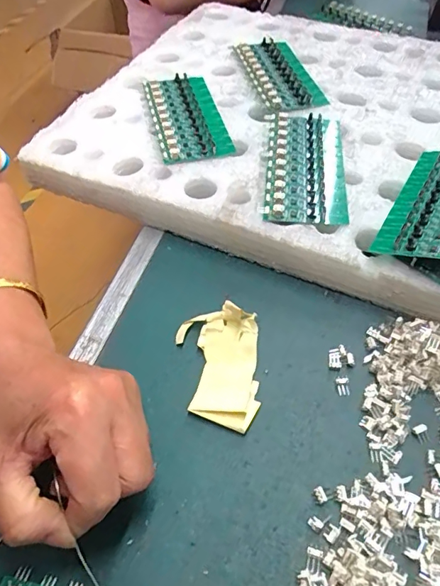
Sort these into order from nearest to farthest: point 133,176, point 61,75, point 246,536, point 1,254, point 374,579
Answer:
point 374,579, point 246,536, point 1,254, point 133,176, point 61,75

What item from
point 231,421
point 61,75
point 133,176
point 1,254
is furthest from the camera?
point 61,75

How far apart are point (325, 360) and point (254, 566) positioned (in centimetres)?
12.9

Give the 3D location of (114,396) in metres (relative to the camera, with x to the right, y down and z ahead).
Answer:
(-0.051, 0.050, 0.223)

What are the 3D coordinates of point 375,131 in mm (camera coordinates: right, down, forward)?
(139, -145, 414)

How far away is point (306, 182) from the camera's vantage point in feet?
1.189

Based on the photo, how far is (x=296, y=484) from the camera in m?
0.254

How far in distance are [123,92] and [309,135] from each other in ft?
0.642

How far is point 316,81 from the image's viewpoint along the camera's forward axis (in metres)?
0.479

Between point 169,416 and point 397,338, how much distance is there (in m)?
0.156

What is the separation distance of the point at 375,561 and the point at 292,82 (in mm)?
414

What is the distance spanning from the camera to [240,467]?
0.864 ft

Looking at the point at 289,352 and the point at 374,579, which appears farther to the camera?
the point at 289,352

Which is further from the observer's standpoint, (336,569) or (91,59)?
(91,59)

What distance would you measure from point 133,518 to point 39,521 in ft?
0.192

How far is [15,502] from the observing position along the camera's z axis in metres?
0.202

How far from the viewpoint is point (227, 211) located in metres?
0.349

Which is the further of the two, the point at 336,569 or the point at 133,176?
the point at 133,176

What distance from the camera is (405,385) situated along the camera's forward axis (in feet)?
0.933

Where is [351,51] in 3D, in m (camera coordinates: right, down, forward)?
(0.147, -0.270, 0.515)

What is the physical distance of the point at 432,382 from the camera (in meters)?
0.285

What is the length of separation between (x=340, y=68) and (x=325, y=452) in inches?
16.20

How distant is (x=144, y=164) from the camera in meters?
0.394
